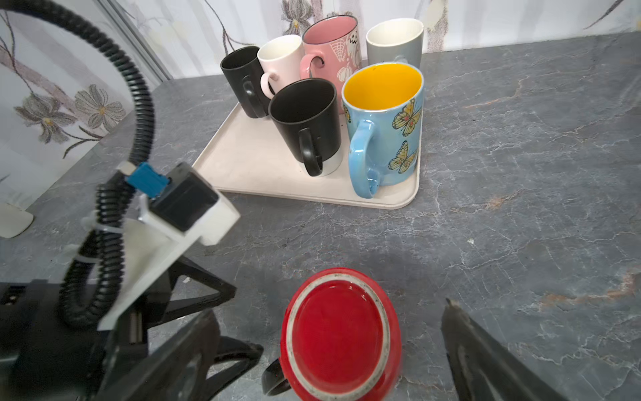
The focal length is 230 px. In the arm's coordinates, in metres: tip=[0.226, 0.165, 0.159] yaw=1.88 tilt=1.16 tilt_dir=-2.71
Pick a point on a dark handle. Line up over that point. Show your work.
Dark handle: pixel (312, 159)
Going straight down, the gripper lands at: (352, 343)
Error right in the picture ≈ -0.034 m
Error up in the picture ≈ 0.167 m
Picture right, in the arm's axes = (cos(yaw), sin(yaw)) = (cos(1.88), sin(1.88)) = (-0.304, 0.953)
Picture up, in the arm's axes = (-sin(yaw), cos(yaw)) = (-0.953, -0.304)
Move = error right × picture right + error up × picture up = -0.034 × (-0.304, 0.953) + 0.167 × (-0.953, -0.304) = (-0.149, -0.083) m
Goal = tip + move = (0.226, 0.165) + (-0.149, -0.083) = (0.077, 0.082) m
Distance to move = √((-0.149)² + (-0.083)²) = 0.171 m
Lined up before moving (within 0.02 m)? 0.171 ≥ 0.02, so no
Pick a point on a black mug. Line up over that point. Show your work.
Black mug: pixel (303, 106)
Going straight down, the gripper lands at: (352, 343)
Error right in the picture ≈ -0.052 m
Error up in the picture ≈ 0.276 m
Picture right, in the arm's axes = (cos(yaw), sin(yaw)) = (cos(1.88), sin(1.88)) = (-0.304, 0.953)
Picture up, in the arm's axes = (-sin(yaw), cos(yaw)) = (-0.953, -0.304)
Move = error right × picture right + error up × picture up = -0.052 × (-0.304, 0.953) + 0.276 × (-0.953, -0.304) = (-0.247, -0.133) m
Goal = tip + move = (0.226, 0.165) + (-0.247, -0.133) = (-0.021, 0.032) m
Distance to move = √((-0.247)² + (-0.133)²) = 0.281 m
Lined up before moving (within 0.02 m)? 0.281 ≥ 0.02, so no
